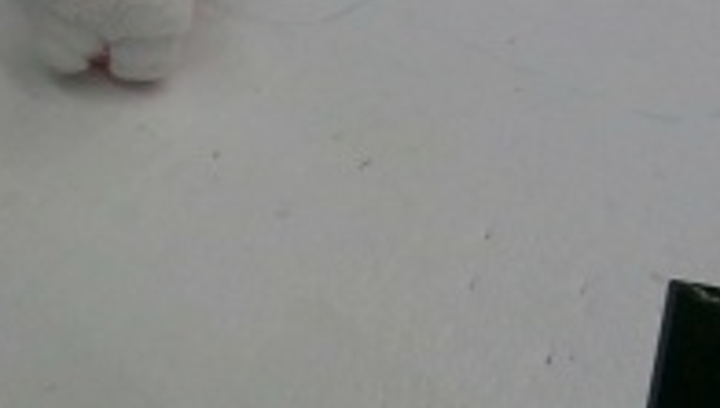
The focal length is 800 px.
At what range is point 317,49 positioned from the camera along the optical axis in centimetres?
28.6

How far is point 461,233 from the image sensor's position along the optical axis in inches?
8.88

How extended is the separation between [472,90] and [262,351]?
5.03 inches

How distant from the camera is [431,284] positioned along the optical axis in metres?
0.210

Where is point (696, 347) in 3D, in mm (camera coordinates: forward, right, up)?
(96, 38, -17)

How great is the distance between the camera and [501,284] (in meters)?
0.212

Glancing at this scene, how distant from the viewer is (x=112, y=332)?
185 millimetres

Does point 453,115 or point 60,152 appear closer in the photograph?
point 60,152

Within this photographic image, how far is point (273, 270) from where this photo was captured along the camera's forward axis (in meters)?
0.208

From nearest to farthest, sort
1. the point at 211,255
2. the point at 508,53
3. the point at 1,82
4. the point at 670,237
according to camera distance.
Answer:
the point at 211,255, the point at 670,237, the point at 1,82, the point at 508,53

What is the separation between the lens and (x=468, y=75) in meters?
0.282

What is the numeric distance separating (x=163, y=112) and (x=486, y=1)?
0.443 ft

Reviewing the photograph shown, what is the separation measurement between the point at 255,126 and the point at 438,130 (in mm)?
57

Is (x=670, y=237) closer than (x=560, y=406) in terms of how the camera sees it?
No

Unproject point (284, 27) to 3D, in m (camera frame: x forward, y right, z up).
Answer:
(0.295, -0.028, 0.063)

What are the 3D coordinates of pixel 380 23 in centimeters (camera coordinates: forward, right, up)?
(30.3, 0.6, 6.4)

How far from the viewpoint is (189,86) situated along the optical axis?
0.867 feet

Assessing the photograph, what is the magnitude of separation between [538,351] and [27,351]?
12.2 cm

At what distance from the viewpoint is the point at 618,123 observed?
10.59 inches

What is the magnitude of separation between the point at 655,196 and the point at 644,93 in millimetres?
51

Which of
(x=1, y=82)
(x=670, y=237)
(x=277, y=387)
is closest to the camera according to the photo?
(x=277, y=387)

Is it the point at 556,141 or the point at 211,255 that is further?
the point at 556,141

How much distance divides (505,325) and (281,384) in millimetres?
58
